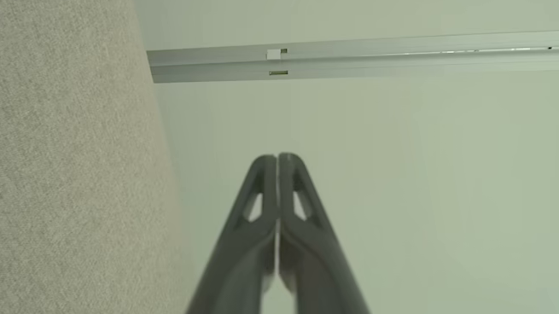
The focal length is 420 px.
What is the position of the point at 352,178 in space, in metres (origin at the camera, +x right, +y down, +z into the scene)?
(0.148, 0.042, 0.844)

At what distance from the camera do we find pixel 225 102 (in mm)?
784

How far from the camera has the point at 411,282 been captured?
3.239ft

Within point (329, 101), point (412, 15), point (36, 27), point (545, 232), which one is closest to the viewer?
point (36, 27)

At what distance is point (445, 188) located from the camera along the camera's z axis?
83.8cm

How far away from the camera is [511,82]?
2.320 ft

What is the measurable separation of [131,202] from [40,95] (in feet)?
0.477

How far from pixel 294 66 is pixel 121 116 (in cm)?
44.1

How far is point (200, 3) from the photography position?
68.8cm

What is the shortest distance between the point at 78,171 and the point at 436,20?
602 mm

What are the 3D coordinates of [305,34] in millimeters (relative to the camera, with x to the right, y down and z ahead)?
(45, -211, 701)

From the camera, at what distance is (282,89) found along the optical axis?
760mm

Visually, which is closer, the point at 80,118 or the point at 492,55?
the point at 80,118

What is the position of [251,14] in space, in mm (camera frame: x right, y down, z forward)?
(-47, -245, 693)

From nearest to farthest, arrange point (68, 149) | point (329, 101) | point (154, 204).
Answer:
point (68, 149) < point (154, 204) < point (329, 101)

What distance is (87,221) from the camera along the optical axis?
275mm

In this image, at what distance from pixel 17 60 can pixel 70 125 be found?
0.193 feet

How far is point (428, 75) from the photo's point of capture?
0.714 metres

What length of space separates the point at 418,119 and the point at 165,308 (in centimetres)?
54.8

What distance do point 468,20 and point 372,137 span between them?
0.837 feet

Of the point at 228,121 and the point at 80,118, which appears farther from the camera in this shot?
the point at 228,121

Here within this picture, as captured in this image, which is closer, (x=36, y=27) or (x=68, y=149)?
(x=36, y=27)

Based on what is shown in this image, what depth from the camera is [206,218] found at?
3.099 feet
